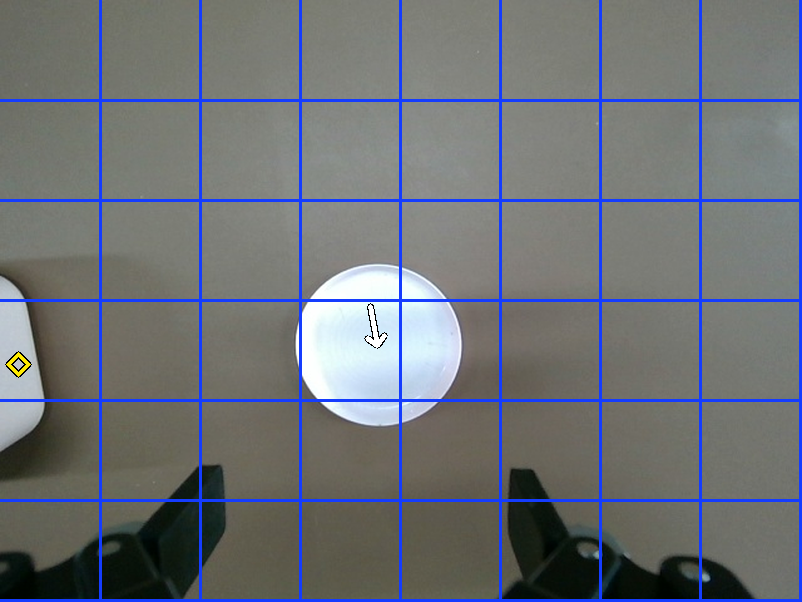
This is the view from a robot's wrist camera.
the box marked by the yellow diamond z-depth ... 518 mm
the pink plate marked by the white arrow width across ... 186 mm
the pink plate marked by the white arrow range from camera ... 560 mm
